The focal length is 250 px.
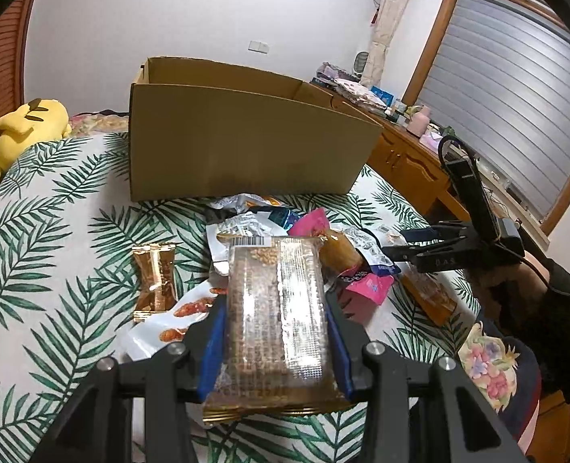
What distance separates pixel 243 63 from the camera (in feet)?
5.535

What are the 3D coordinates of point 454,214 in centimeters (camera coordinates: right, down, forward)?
(95.7, -9.9, 115.3)

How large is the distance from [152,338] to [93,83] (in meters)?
2.050

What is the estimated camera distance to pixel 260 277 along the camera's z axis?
0.117 metres

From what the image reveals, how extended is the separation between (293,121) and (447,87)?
6.520 feet

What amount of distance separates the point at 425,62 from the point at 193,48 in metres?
1.833

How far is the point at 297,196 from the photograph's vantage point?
0.332 metres

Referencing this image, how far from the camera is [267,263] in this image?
0.123 meters

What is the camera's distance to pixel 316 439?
0.119 meters

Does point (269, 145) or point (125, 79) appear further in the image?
point (125, 79)

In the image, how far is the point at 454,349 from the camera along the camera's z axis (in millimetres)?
215

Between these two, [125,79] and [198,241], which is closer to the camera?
[198,241]

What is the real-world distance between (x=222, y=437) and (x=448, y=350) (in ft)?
0.814

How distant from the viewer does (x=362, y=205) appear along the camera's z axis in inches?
14.56

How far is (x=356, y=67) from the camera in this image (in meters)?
2.012

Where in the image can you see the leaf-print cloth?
(39, 252)

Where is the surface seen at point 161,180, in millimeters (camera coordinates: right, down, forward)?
(-123, -52, 222)

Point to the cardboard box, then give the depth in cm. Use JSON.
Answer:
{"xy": [240, 151], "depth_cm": 24.1}

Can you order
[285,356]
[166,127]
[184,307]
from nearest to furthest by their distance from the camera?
[285,356] < [184,307] < [166,127]
